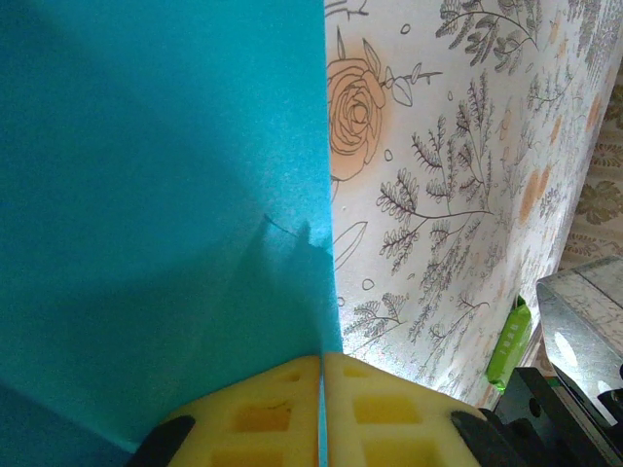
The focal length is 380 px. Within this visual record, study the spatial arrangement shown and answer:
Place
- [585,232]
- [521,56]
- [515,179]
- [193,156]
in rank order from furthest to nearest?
[585,232]
[515,179]
[521,56]
[193,156]

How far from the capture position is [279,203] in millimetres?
71

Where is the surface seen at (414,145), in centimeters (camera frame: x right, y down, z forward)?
(2.9, -2.6, 10.9)

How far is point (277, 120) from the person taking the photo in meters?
0.07

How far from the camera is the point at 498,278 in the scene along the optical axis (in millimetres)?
251

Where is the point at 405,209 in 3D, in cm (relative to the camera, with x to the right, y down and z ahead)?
(2.8, -0.7, 11.6)

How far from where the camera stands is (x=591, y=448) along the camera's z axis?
120 mm

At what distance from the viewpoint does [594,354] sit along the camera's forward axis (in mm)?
102

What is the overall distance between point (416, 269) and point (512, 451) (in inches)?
3.34

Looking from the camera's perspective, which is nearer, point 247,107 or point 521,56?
point 247,107

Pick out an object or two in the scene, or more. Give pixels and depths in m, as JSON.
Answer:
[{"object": "sheet", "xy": [157, 195], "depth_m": 0.053}]

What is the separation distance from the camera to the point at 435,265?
0.15m

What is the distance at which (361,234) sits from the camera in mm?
100

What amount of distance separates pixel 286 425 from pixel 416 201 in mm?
79

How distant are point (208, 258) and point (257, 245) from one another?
10 millimetres

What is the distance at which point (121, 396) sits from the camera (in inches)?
2.26

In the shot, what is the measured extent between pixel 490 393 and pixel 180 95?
40.4cm

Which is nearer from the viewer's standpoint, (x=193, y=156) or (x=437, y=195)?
(x=193, y=156)
